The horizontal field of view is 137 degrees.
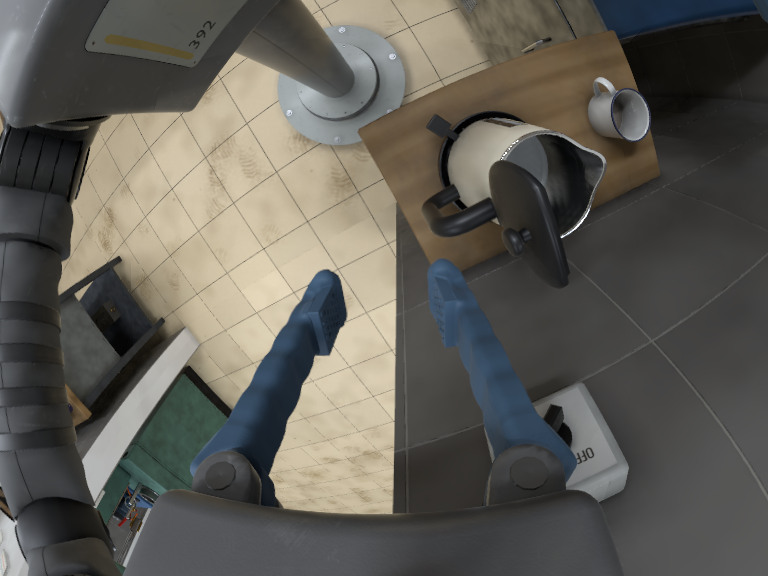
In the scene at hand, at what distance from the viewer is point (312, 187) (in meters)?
1.379

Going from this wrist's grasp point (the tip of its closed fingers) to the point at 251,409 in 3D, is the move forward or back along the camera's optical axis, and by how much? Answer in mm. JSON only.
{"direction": "back", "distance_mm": 85}

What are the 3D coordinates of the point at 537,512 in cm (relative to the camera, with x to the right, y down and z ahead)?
(2.8, 4.0, 4.3)

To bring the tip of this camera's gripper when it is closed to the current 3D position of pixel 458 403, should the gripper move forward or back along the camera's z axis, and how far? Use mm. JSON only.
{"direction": "forward", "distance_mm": 148}

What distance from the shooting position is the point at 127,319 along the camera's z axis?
64.00 inches

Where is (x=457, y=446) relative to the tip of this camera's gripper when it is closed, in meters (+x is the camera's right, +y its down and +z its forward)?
(0.069, 0.150, 0.102)

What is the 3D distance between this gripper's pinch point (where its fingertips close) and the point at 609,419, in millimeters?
222

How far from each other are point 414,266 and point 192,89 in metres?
0.540

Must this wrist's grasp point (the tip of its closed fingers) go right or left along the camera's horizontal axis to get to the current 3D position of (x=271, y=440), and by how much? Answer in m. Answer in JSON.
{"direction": "left", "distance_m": 0.039}

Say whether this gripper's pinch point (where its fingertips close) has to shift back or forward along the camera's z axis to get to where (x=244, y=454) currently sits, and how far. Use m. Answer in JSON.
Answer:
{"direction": "back", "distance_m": 0.098}

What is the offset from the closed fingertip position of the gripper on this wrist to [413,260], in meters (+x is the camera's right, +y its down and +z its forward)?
(0.066, -0.065, 0.551)

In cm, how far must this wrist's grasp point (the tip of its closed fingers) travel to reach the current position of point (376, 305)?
146.9

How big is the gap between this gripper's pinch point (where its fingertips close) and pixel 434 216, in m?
0.202

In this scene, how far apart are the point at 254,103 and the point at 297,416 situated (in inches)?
76.13

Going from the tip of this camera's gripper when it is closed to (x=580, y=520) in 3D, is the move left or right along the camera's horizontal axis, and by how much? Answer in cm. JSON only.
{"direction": "right", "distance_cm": 3.4}

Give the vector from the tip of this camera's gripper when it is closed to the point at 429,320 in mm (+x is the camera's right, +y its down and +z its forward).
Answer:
(69, 48, 314)

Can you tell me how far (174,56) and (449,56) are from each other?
4.112 feet

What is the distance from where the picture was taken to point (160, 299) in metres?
1.688

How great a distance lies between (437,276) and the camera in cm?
15.7

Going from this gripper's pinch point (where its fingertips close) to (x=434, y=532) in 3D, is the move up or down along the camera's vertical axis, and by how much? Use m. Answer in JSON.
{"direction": "down", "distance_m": 0.040}
